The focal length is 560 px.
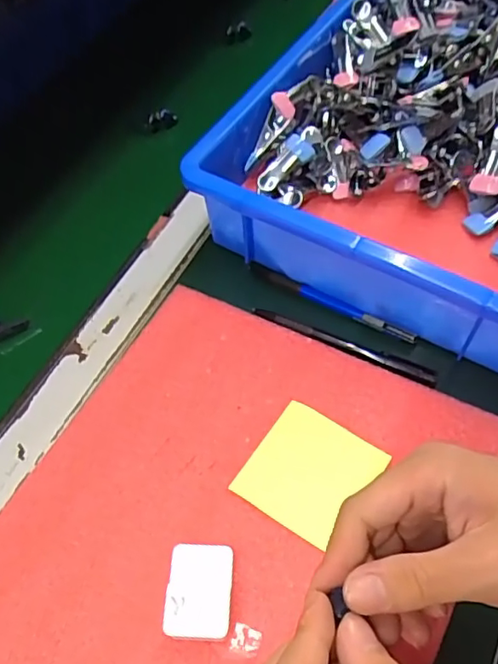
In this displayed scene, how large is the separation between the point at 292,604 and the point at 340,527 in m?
0.10

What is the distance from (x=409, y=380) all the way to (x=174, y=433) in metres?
0.17

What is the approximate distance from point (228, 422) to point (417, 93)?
30.6 cm

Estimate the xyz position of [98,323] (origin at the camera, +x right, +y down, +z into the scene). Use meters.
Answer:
(-0.117, -0.005, 0.439)

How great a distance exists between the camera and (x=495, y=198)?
0.45 metres

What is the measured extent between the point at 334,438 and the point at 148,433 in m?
0.12

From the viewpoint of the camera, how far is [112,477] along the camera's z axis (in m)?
0.35

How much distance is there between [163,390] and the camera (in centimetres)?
39.0

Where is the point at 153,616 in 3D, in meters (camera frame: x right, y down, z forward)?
(-0.055, 0.163, 0.305)

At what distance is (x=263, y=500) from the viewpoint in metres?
0.34

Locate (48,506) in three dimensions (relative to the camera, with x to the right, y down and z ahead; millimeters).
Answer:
(-126, 111, 343)

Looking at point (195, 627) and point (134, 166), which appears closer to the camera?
point (195, 627)

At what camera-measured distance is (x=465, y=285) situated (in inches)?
13.54

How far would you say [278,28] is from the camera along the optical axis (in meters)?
0.91

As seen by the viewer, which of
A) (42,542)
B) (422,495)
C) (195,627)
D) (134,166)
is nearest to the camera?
(422,495)

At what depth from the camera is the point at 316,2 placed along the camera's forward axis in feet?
3.00

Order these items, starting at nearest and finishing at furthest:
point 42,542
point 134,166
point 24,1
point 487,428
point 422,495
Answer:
point 422,495 → point 42,542 → point 487,428 → point 24,1 → point 134,166

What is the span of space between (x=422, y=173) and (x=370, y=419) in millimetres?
214

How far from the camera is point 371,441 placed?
0.36 metres

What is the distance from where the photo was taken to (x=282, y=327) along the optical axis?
42.0 centimetres

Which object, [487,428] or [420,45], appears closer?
[487,428]

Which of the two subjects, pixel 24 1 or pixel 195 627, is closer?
pixel 195 627

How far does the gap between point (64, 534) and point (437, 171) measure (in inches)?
15.15
